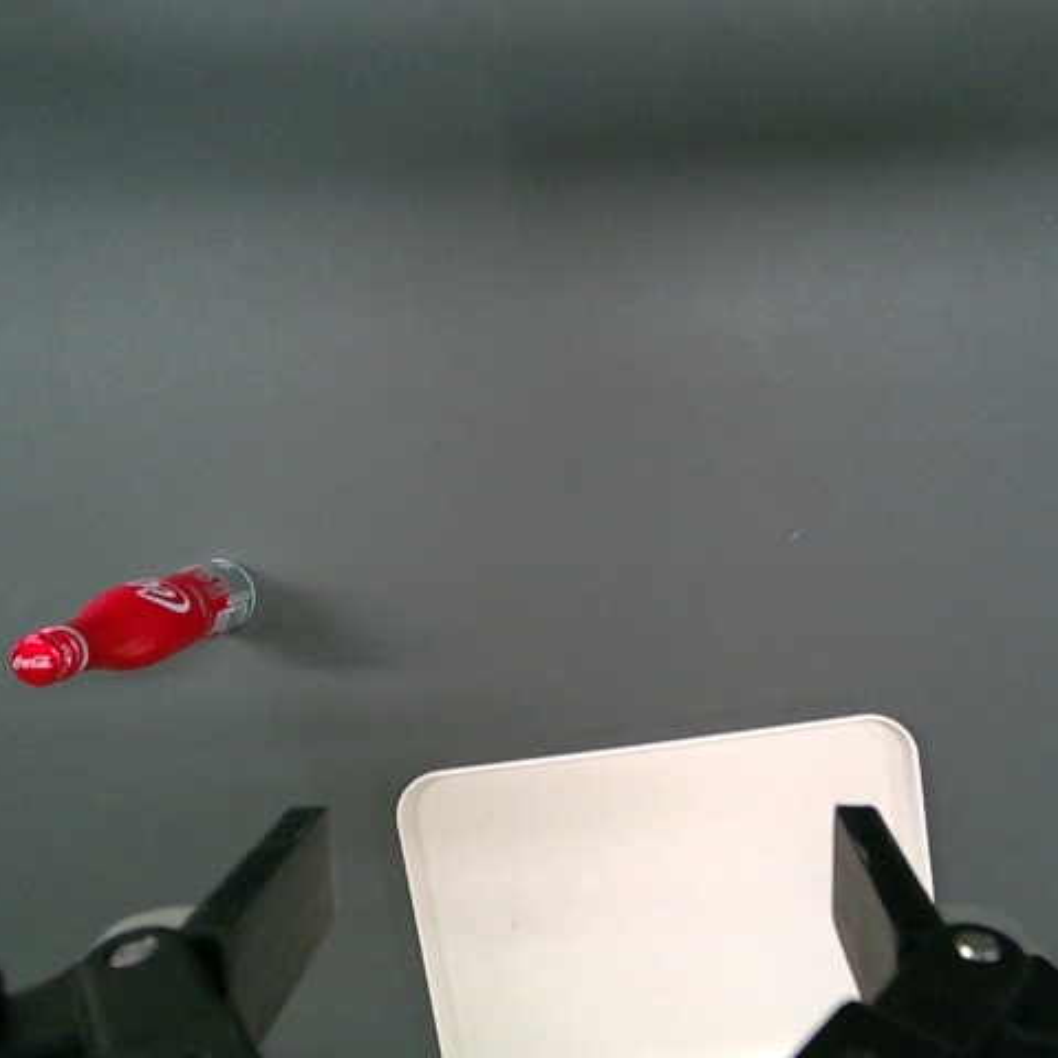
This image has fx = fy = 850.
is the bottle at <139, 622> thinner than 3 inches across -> Yes
